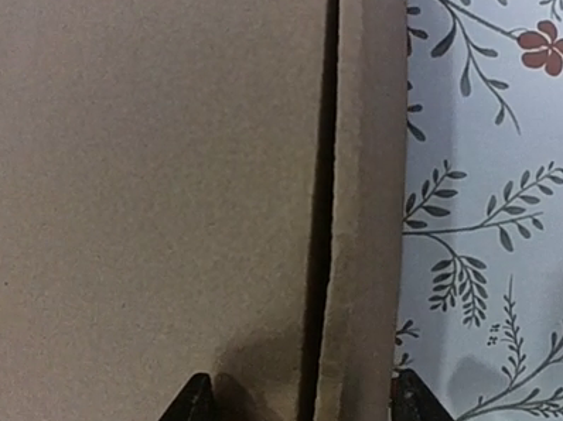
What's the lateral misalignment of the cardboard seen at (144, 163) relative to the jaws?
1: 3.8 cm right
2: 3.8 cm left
2: 3.8 cm left
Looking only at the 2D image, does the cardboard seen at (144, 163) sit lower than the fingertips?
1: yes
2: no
2: no
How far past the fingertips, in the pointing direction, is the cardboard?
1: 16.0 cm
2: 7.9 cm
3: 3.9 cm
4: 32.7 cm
3: 3.9 cm
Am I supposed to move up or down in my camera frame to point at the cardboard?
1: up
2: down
1: up
